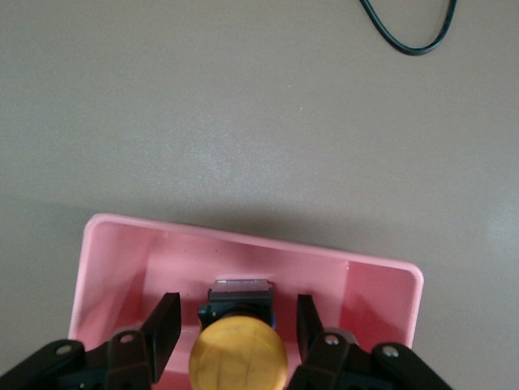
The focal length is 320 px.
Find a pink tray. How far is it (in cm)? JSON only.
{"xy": [135, 259], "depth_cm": 17.4}
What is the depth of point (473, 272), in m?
0.21
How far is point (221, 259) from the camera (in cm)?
19.8
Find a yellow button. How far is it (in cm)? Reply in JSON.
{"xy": [238, 353], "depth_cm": 11.8}
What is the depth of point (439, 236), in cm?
20.8
